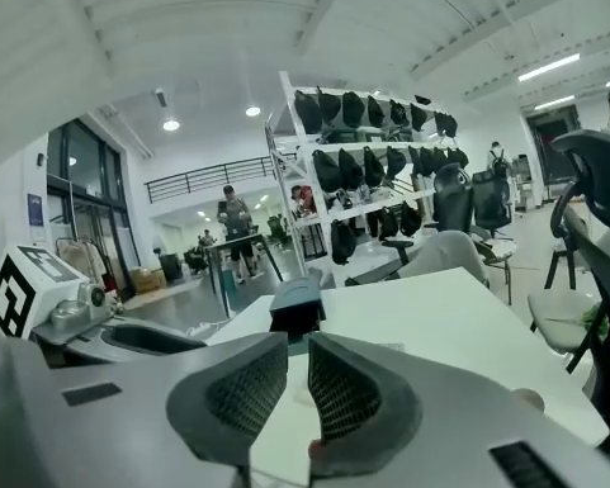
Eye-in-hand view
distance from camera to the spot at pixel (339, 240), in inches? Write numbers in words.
Forty-three inches
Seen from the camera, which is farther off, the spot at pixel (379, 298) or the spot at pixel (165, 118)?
The spot at pixel (165, 118)
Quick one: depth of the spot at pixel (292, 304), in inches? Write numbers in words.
Twenty-one inches
